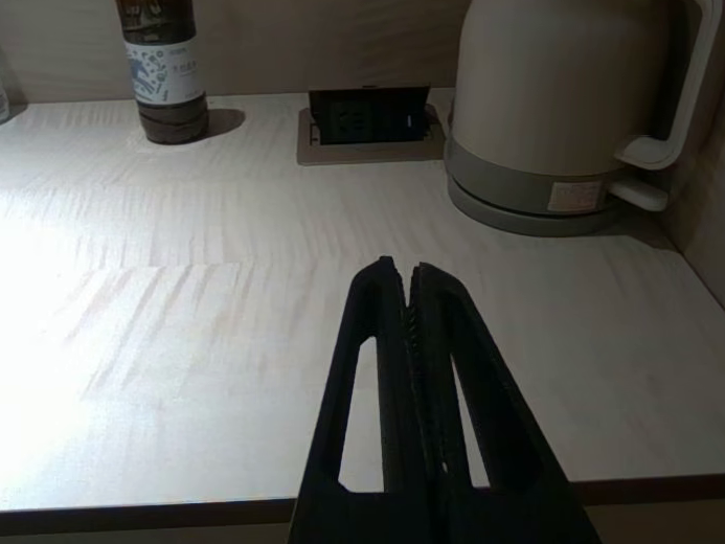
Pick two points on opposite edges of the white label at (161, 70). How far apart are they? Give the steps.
Real span ≈ 5.6 cm
Edges: (133, 75), (196, 65)
Span in the image = sqrt((196 - 133)^2 + (75 - 65)^2) = 64 px
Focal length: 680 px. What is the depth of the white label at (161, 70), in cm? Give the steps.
Depth = focal length * real span / span in the image = 680 * 5.6 / 64 = 59.5 cm
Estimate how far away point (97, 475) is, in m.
0.334
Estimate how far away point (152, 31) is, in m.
0.571
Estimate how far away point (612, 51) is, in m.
0.420
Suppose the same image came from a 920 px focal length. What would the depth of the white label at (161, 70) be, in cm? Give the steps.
Depth = focal length * real span / span in the image = 920 * 5.6 / 64 = 80.5 cm
